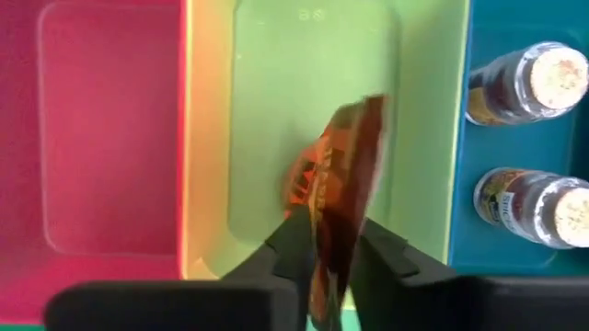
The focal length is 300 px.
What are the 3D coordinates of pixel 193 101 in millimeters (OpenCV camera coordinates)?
(-47, -29, 132)

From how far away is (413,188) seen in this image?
7.06 inches

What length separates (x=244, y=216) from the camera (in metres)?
0.198

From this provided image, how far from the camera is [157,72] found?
0.191m

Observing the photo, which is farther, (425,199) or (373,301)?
(425,199)

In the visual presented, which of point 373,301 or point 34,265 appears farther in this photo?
point 34,265

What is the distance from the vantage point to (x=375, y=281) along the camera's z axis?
0.220 feet

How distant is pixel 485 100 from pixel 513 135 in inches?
1.78

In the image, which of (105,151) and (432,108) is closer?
(432,108)

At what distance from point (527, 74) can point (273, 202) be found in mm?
157

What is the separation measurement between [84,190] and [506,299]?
23.0 centimetres

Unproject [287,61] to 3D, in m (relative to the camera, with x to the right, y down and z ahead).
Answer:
(-0.008, -0.069, 0.194)

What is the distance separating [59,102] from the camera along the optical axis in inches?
7.49

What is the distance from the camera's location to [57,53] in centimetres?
18.9

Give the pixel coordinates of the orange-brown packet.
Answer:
[336, 179]

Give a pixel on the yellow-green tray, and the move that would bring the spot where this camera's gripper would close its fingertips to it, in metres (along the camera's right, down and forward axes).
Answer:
(420, 138), offset (0.060, -0.036, 0.066)

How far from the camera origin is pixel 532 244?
0.682ft

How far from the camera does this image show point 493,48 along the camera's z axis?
0.640 feet

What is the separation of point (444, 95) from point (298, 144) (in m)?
0.089
